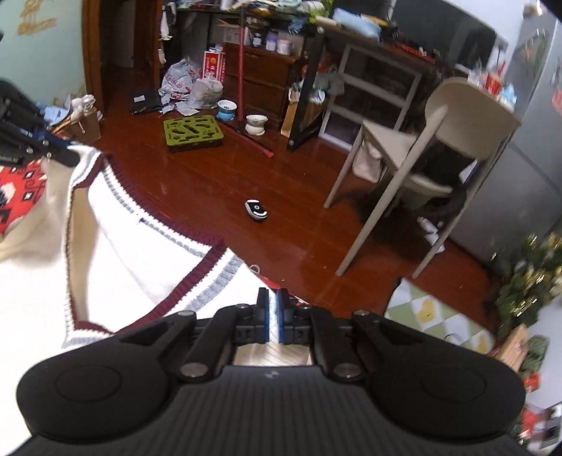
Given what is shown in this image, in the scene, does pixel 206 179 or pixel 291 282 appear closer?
pixel 291 282

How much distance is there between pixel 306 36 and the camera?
1050 millimetres

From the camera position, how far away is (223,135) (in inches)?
51.71

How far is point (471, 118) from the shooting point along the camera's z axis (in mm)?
426

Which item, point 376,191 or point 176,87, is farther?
point 176,87

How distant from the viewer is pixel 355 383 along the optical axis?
0.174 feet

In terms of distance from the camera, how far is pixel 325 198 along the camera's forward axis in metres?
1.175

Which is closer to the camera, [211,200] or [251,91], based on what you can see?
[211,200]

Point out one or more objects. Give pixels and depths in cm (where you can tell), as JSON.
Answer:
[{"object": "red-brown wooden floor", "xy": [211, 189], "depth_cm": 109.7}, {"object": "sweater", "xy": [116, 253]}, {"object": "striped cuff", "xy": [214, 277]}, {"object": "green tray", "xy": [193, 133], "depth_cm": 129.7}, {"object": "beige chair", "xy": [422, 147], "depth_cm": 51.2}]

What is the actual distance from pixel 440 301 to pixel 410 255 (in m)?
0.249

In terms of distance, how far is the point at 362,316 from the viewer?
0.086 meters

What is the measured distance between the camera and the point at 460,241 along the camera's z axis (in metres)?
1.059

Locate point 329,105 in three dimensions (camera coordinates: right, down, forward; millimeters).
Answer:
(344, -739, 1379)

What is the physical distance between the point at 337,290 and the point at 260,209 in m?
0.435

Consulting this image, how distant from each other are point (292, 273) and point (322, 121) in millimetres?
1053

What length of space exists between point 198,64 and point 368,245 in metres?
1.864

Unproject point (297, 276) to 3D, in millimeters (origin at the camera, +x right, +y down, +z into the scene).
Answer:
(91, 157, 883)

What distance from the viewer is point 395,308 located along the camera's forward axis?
82.0 cm
